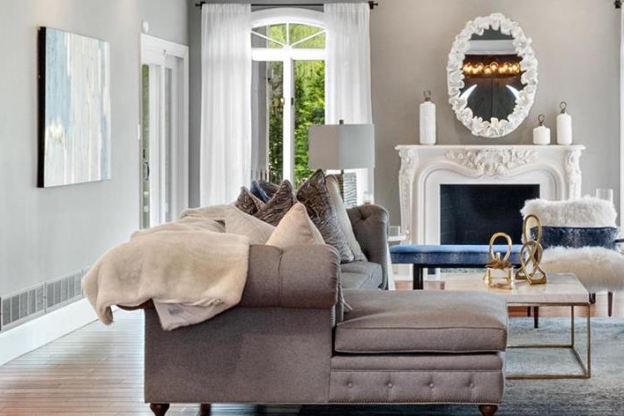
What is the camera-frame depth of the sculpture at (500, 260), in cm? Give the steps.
Edge pixels: (503, 232), (497, 289)
Real size parallel to the image plane: about 33.5 cm
Size in the image = sqrt((503 - 497)^2 + (289 - 232)^2) = 57 px
Focal length: about 1410 px
Distance from the camera = focal length * real size / size in the image = 1410 * 33.5 / 57 = 828.7 cm
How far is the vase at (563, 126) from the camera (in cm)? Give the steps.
Edge pixels: (562, 102), (564, 145)
Real size parallel to the image plane: about 38.7 cm
Size in the image = sqrt((564 - 562)^2 + (145 - 102)^2) = 43 px
Distance from the camera = focal length * real size / size in the image = 1410 * 38.7 / 43 = 1269.0 cm
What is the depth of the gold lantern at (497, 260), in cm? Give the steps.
Edge pixels: (502, 232), (497, 289)
Real size parallel to the image plane: about 33.8 cm
Size in the image = sqrt((502 - 497)^2 + (289 - 232)^2) = 57 px
Distance from the camera = focal length * real size / size in the image = 1410 * 33.8 / 57 = 836.1 cm
